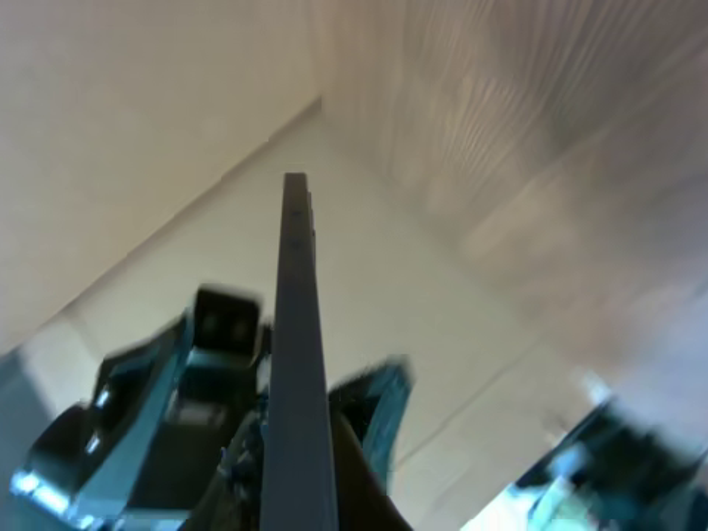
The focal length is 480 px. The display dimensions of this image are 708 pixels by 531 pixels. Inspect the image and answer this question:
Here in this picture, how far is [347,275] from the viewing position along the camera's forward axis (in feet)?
2.915

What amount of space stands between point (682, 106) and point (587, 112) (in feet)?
0.243

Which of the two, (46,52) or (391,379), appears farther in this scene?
(46,52)

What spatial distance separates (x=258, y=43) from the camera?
0.642 m

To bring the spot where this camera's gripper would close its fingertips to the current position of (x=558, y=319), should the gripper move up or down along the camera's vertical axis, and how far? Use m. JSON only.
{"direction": "down", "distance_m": 0.048}

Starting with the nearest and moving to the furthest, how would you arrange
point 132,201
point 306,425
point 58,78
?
point 306,425
point 58,78
point 132,201

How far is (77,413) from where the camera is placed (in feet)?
0.918

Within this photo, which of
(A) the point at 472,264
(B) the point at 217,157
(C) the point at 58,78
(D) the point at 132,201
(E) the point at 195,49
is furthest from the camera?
(A) the point at 472,264

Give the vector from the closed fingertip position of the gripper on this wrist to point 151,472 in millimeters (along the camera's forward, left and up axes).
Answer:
(109, 81, -57)

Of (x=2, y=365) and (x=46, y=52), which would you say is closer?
(x=46, y=52)

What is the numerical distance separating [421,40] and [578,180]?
0.684ft

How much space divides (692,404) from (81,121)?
0.804m

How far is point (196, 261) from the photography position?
0.884 meters

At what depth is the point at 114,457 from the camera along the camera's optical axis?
17.0 cm

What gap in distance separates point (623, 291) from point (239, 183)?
65.1 cm

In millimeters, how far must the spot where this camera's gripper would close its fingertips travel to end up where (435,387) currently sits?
811

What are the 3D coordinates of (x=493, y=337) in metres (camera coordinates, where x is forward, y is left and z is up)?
(0.884, -0.247, -0.128)

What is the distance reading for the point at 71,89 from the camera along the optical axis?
47.1 cm

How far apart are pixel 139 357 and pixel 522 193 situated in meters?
0.483

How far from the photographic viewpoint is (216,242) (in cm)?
89.0

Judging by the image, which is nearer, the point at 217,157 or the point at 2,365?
the point at 217,157

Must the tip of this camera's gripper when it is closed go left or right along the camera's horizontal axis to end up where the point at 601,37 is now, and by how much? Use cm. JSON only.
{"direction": "right", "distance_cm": 17.2}

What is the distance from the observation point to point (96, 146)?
1.862 ft

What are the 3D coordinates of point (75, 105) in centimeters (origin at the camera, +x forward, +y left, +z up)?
(49.1, 30.2, 17.4)

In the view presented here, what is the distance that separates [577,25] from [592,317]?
0.428 meters

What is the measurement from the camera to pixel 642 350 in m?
0.616

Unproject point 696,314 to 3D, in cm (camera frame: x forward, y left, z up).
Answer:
(47.7, -32.1, -4.6)
